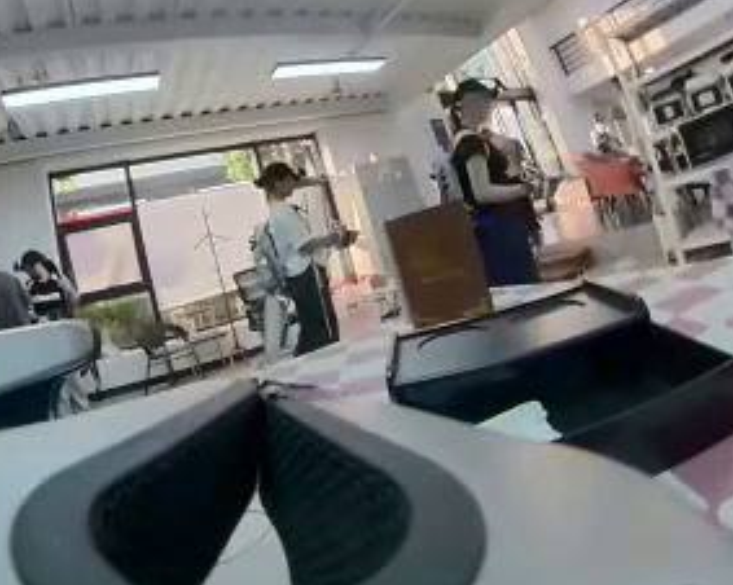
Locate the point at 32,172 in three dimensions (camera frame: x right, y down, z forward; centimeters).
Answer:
(-360.2, -114.1, 309.5)

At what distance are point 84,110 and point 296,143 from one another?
2497mm

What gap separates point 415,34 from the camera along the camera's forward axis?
3339mm

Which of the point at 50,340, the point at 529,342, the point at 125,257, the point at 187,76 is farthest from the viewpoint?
the point at 125,257

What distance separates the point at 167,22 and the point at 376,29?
6.206 feet

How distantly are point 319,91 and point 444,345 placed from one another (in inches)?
187.03

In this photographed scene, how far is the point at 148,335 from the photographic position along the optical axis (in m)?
3.60

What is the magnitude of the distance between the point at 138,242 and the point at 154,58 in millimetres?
2120

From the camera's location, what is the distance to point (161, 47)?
217.0 centimetres

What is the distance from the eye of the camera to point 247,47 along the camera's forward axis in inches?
114.51

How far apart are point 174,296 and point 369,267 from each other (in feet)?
7.56

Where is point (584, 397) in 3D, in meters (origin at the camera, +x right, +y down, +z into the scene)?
(0.201, 0.102, 0.369)

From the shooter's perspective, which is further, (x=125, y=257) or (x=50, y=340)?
(x=125, y=257)

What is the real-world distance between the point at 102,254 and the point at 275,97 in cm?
279.7

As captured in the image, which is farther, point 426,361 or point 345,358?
point 345,358

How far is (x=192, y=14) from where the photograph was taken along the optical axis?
7.072ft

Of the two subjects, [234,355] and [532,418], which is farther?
[234,355]

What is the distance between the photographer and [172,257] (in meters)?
4.03

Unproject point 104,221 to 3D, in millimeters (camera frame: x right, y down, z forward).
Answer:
(-2885, -678, 3661)

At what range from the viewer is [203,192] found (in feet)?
13.49

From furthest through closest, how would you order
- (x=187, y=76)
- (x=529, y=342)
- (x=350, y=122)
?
(x=350, y=122) > (x=187, y=76) > (x=529, y=342)

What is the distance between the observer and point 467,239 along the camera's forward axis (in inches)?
29.99

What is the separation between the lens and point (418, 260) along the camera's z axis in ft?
2.62
